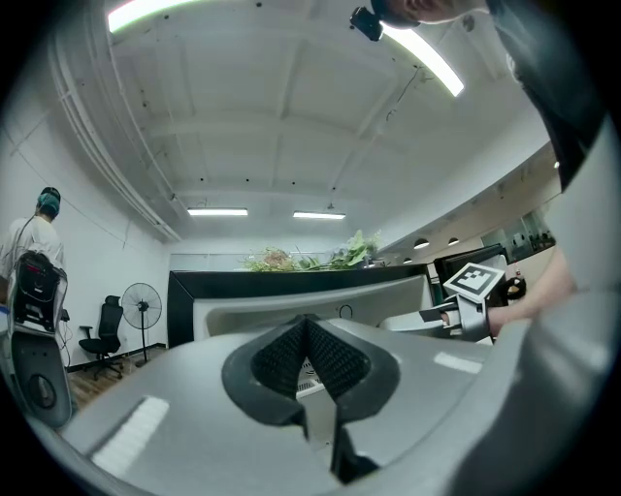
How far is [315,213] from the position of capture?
10.867 ft

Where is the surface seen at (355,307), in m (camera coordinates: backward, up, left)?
(-0.407, -0.184, -0.137)

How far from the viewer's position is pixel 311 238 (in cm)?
492.7

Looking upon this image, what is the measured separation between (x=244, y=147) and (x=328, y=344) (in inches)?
133.11

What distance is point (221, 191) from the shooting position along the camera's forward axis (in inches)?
126.63

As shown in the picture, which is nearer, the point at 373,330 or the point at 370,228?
the point at 373,330

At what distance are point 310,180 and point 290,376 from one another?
3906 millimetres

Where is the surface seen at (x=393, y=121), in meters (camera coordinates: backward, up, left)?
(-2.072, 2.409, -1.614)

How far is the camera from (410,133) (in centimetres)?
224.1

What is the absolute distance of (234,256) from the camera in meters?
3.84

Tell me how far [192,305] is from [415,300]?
0.37 m

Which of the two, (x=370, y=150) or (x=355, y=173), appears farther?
(x=355, y=173)

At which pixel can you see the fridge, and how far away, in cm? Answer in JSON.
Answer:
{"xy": [253, 284], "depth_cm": 11.7}

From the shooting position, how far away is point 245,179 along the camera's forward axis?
321.1cm

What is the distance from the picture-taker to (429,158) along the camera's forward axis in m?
2.53

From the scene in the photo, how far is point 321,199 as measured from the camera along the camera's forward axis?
161.36 inches

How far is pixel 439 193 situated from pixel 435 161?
75.6cm
